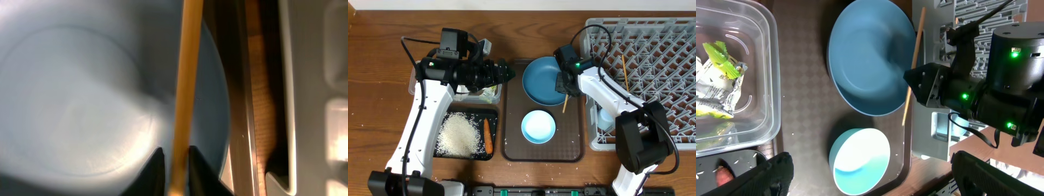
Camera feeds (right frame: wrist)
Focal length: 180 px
[request] how to center the jaws on the green-and-white wrapper at (718, 76)? left or right, up or down, how much
(in cm) A rough figure will do.
[reply] 18 cm to the left, then 0 cm up
[request] Given the gripper's current pointing direction, how far ahead of the fingertips is the green-and-white wrapper at (718, 76), in cm? A rough figure will do.
[reply] approximately 13 cm
